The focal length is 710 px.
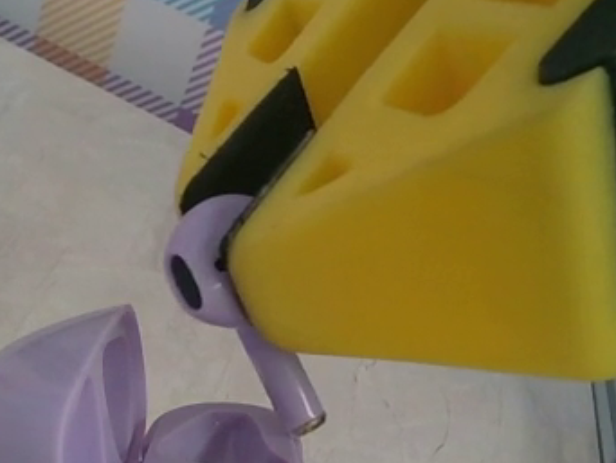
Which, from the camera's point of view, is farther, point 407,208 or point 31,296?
point 31,296

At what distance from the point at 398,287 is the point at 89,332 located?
0.034 metres

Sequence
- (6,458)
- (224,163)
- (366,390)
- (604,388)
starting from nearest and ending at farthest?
(6,458), (224,163), (366,390), (604,388)

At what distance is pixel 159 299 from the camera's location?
45.2 centimetres

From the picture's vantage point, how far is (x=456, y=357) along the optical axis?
7.6 cm

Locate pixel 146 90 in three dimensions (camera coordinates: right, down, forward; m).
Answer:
(-0.169, -0.147, 0.742)

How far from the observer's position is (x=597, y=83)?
5.8cm

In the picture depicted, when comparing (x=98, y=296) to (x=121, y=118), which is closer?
(x=98, y=296)

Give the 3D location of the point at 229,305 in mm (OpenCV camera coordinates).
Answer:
(-9, 8, 80)

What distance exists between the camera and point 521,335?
72 mm

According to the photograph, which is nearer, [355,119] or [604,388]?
[355,119]

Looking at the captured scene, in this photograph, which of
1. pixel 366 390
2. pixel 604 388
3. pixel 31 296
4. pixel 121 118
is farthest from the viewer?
pixel 121 118

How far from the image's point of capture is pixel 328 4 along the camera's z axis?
0.091m

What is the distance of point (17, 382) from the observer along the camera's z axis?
6.4cm

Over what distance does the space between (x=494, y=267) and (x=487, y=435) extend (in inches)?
17.51

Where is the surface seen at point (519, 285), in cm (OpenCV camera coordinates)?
(1.9, 0.5, 6.9)

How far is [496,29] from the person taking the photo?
0.068 meters

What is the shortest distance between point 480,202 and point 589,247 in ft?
0.034

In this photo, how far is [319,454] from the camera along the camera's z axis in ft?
1.314

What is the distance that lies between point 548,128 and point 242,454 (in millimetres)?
54

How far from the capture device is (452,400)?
0.497 meters

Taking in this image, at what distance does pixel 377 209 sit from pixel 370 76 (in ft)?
0.055
